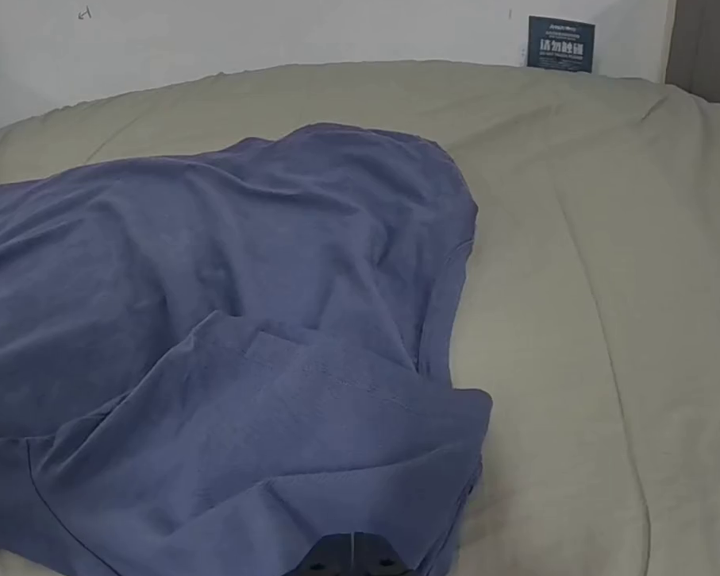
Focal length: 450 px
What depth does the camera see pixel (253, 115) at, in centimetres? Somewhere near 65.0 centimetres.
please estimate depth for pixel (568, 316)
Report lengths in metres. About 0.276 metres.
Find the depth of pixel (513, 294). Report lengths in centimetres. Looks like 29.5 centimetres.
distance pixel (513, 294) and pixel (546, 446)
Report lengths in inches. My estimate is 4.6 inches.
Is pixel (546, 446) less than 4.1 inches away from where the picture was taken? No
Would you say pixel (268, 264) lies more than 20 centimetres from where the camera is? Yes
